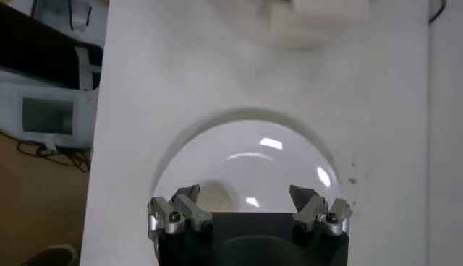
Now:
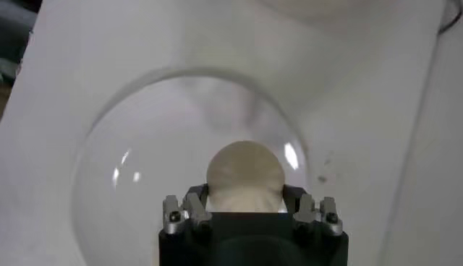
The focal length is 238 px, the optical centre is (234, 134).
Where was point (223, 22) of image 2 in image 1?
[234, 68]
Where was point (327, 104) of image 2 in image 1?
[340, 114]
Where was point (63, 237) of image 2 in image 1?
out of view
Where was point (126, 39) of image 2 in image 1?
[161, 103]
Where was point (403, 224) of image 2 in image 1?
[440, 206]
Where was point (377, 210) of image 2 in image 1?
[412, 198]
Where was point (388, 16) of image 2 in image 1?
[377, 22]
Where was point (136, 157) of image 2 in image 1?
hidden
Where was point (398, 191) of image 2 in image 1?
[427, 176]
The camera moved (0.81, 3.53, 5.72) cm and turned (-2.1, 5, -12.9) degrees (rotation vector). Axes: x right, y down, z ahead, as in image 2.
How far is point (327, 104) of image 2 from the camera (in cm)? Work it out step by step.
Match in image 1: (340, 114)
Lens distortion: small
Corrected for the turn = (340, 114) rotated by (2.1, -5, 12.9) degrees = (319, 127)
Shift in y = 127 − 104 = 23 px
Pixels from centre = 127 − 134 = -7 px
Depth = (focal length × move down − pixels from centre × move ahead) / shift = (238 × 3.53 − (-7) × 5.72) / 23 = (840.14 − (-40.04)) / 23 = 880.18 / 23 = 38.3 cm
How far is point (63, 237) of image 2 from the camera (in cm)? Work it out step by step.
Match in image 1: out of view, so can't triangulate
Estimated depth ≈ 30.5 cm
